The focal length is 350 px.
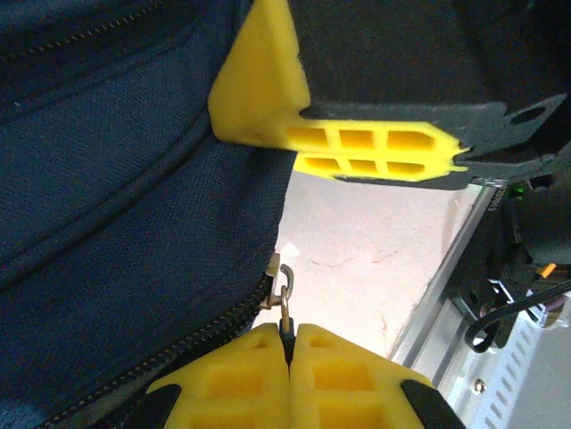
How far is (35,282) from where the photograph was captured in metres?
0.076

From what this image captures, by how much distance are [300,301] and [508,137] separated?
13.4 centimetres

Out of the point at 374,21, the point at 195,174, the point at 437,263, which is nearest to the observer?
the point at 374,21

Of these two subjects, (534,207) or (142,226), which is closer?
(142,226)

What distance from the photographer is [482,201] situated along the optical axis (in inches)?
10.68

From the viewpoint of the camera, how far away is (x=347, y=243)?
0.663 feet

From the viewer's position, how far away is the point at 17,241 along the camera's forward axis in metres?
0.073

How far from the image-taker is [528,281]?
0.907 ft

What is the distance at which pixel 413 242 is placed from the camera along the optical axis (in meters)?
0.230

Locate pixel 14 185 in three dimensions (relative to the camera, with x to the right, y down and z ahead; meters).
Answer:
(-0.056, -0.006, 0.071)

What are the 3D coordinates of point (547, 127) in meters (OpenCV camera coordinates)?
(0.054, -0.018, 0.072)

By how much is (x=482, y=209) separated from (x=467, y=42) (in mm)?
243

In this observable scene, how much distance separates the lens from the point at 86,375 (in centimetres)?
7.6

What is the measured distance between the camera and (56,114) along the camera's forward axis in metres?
0.074

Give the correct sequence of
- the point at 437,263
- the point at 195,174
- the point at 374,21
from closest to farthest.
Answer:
the point at 374,21, the point at 195,174, the point at 437,263

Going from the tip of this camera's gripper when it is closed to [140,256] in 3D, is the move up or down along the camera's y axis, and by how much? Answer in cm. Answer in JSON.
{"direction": "up", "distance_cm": 2.5}

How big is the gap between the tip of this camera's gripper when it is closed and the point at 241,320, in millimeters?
15

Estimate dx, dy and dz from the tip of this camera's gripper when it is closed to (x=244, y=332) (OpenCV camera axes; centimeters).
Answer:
(-1.3, -0.3, 0.1)

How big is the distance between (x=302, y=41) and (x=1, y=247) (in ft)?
0.244

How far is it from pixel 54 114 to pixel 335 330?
0.543 ft

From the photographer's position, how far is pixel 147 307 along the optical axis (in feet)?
0.266

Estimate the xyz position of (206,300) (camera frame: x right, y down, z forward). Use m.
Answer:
(-0.020, 0.022, 0.087)

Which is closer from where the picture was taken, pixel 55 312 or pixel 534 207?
pixel 55 312

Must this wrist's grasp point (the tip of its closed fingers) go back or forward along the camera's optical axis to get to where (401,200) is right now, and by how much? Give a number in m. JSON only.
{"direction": "forward", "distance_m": 0.134}

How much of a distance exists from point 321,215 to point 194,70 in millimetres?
118
